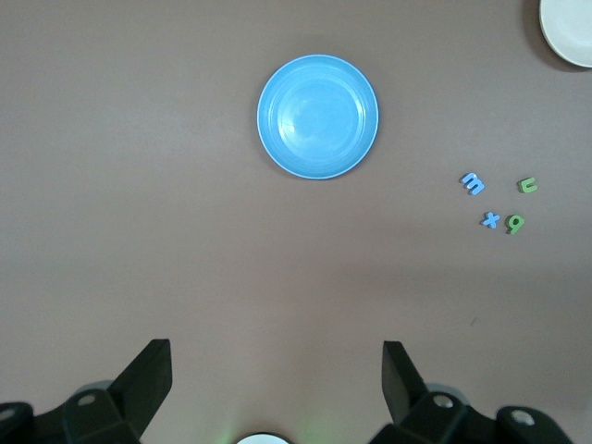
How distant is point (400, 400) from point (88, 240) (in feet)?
2.19

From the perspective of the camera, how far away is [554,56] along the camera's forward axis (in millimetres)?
595

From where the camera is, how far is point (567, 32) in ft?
1.90

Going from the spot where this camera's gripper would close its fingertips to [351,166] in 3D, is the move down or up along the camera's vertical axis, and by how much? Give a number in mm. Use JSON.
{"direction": "up", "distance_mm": 161}

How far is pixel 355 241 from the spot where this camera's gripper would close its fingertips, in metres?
0.49

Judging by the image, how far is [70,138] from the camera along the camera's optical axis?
2.023ft

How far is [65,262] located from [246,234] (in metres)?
0.34

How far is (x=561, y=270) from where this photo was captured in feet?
2.13

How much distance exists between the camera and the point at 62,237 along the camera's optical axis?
0.64m

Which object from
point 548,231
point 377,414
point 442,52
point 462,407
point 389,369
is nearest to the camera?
point 462,407

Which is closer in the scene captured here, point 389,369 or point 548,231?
point 389,369

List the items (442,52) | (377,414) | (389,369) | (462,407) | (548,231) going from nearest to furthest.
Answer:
(462,407), (389,369), (442,52), (548,231), (377,414)

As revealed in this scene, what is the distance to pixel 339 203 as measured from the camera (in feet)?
2.08

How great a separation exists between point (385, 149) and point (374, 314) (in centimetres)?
30.1

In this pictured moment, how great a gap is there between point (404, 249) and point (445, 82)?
29.3 cm

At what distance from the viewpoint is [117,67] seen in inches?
23.58

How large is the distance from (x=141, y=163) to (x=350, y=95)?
1.233ft

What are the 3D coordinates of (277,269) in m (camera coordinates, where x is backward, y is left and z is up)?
(-0.651, 0.040, -0.079)

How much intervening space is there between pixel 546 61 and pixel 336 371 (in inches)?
25.84

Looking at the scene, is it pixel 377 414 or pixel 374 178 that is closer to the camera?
pixel 374 178

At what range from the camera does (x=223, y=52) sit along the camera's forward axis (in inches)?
23.44

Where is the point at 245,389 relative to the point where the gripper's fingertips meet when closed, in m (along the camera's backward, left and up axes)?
(-0.524, 0.092, -0.254)

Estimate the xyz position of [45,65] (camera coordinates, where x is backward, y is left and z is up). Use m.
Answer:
(-0.599, 0.426, 0.271)

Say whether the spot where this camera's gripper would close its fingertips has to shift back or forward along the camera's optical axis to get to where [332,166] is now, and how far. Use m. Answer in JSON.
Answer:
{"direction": "forward", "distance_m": 0.444}

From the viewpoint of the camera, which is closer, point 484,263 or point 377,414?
point 484,263

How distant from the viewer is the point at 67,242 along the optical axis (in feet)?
2.12

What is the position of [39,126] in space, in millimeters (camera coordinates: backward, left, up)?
(-614, 449, 172)
